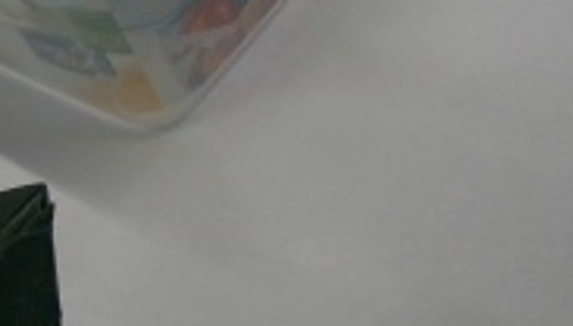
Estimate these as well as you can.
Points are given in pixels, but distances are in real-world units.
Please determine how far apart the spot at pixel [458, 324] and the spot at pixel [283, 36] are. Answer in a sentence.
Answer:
Taking depth into account, the spot at pixel [458, 324] and the spot at pixel [283, 36] are 10.9 centimeters apart.
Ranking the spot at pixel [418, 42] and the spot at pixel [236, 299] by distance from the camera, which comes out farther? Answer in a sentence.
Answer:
Ranking the spot at pixel [418, 42] and the spot at pixel [236, 299] by depth, the farther comes out as the spot at pixel [418, 42].
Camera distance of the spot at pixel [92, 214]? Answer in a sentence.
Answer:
The estimated depth of the spot at pixel [92, 214] from the camera is 19.4 centimeters.
